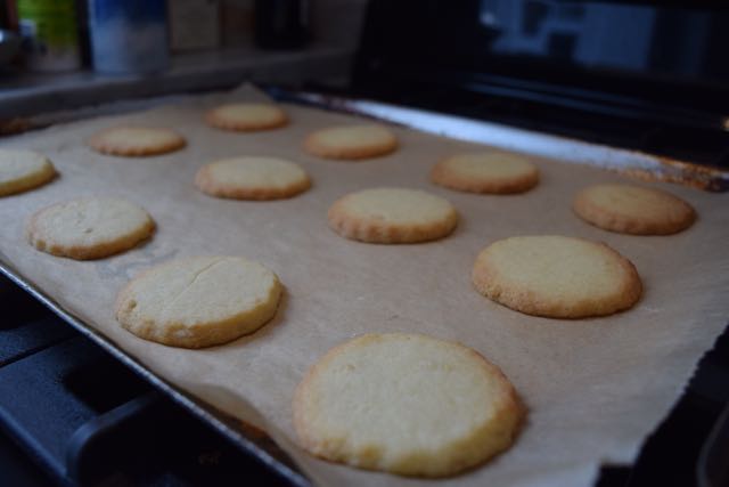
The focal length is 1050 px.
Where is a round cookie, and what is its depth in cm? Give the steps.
Pixel: (407, 406)
Edges: (295, 402), (523, 411)
Size in pixels = sqrt((523 - 295)**2 + (411 - 402)**2) = 228 px
Real size ~ 6.4 cm
Depth = focal length * real size / size in pixels = 1050 * 6.4 / 228 = 29.5 cm
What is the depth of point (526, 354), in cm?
33.9
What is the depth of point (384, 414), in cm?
29.1
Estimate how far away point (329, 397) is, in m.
0.300
